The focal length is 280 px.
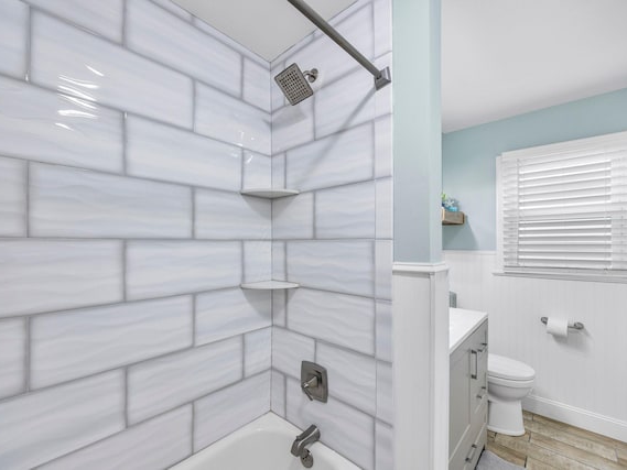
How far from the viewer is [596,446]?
1.91 metres

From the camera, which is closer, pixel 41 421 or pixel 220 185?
pixel 41 421

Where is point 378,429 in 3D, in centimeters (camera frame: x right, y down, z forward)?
(23, 70, 101)

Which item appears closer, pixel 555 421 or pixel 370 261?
pixel 370 261

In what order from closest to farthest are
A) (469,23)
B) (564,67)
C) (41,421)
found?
(41,421) < (469,23) < (564,67)

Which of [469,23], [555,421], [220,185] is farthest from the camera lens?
[555,421]

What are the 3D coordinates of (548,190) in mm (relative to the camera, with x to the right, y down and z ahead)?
(1829, -345, 2231)

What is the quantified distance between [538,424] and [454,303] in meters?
1.02

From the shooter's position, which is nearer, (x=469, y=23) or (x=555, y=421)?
(x=469, y=23)

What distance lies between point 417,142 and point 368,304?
58cm

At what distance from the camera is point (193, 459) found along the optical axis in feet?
3.42

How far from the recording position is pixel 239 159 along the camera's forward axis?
123cm

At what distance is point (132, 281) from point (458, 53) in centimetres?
199

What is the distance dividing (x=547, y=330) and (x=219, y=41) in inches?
111

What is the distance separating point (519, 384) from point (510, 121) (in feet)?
6.69

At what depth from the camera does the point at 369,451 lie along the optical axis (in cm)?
103

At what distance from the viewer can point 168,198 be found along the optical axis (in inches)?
39.4

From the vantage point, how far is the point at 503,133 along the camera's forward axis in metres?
2.43

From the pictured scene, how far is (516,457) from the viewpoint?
71.1 inches

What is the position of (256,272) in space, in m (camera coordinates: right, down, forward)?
(-0.27, 0.18, 1.29)

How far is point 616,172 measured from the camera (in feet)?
6.54

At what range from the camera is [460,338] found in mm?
1338

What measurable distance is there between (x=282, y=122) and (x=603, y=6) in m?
1.54
